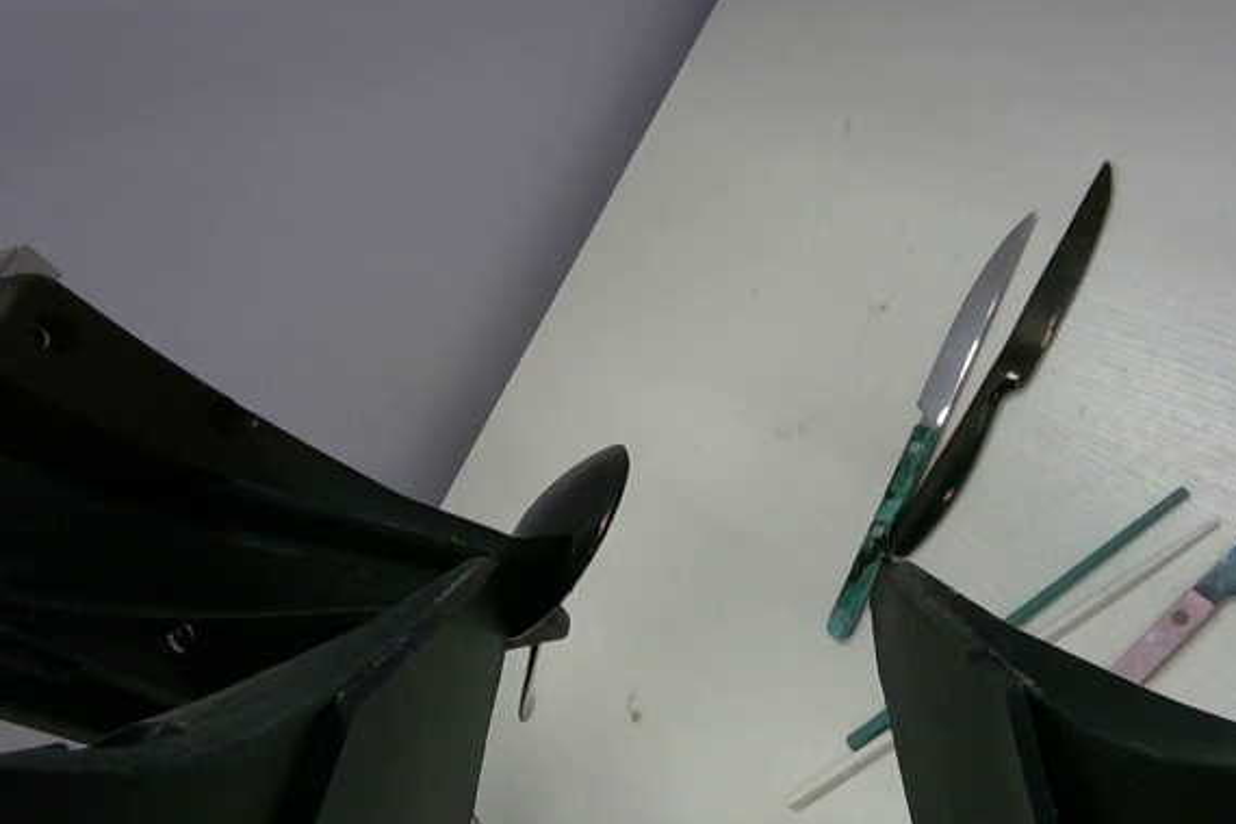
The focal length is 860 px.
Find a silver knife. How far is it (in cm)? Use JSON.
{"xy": [976, 322], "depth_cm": 42.7}
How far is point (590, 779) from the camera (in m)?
0.51
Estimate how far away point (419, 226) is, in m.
0.63
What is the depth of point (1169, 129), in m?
0.39
